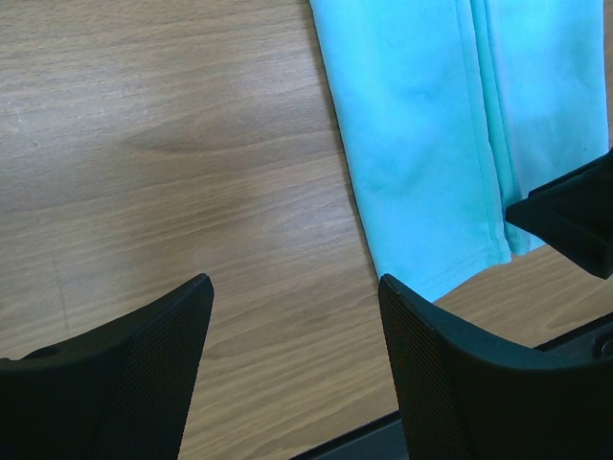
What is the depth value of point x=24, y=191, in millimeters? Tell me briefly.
That's 185 mm.
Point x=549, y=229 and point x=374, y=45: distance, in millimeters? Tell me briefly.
Estimated: 168 mm.
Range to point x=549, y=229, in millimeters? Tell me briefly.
I'd estimate 252 mm.
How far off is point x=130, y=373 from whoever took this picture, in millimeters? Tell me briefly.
It's roughly 83 mm from the lens.
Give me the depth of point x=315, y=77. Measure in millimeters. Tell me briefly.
Somewhere near 222 mm.
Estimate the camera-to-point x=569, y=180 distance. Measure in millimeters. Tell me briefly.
226 mm from the camera.
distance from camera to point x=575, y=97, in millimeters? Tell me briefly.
Depth: 296 mm.
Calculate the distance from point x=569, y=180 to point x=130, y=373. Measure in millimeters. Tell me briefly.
About 253 mm.
